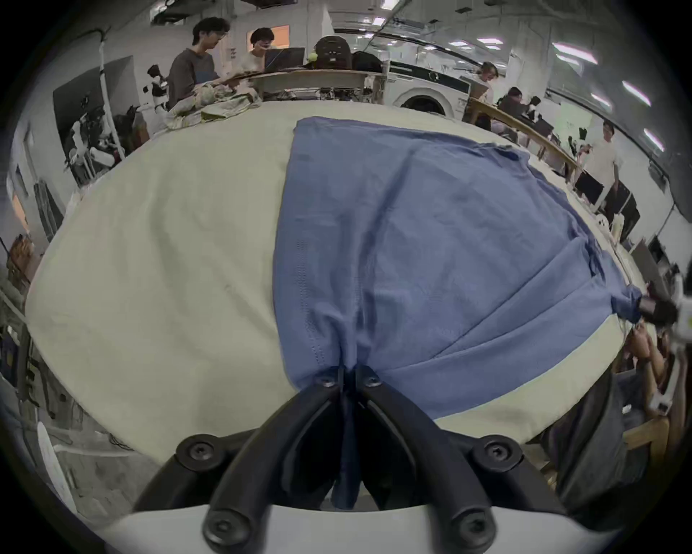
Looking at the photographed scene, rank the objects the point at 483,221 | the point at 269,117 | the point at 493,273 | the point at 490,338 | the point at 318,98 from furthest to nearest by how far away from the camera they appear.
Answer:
the point at 318,98, the point at 269,117, the point at 483,221, the point at 493,273, the point at 490,338

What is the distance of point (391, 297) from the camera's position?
15.2 cm

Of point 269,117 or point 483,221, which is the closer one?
point 483,221

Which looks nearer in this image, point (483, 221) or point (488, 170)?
point (483, 221)

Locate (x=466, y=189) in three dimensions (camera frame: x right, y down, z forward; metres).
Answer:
(0.172, -0.126, 0.244)

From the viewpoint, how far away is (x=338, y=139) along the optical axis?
257 millimetres

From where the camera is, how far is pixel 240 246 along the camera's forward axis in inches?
5.41

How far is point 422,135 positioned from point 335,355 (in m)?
0.40

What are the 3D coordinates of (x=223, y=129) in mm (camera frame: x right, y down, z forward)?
(-276, -333, 329)

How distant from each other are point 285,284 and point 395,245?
0.333ft

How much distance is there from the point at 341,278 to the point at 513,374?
171 mm

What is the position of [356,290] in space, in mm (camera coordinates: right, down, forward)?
(8, 9, 153)

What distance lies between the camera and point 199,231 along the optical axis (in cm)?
14.3

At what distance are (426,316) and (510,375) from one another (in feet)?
0.32

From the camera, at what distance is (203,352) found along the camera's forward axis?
9.9 centimetres

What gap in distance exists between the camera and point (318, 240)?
0.580 ft

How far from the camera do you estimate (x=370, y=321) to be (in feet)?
0.48

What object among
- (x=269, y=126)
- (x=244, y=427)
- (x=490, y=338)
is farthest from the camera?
(x=269, y=126)

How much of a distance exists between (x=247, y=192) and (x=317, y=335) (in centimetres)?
15.0

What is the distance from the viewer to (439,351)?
0.443 ft

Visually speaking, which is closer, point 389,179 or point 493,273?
point 493,273

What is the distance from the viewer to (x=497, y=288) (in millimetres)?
164

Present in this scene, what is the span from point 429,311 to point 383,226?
3.57 inches
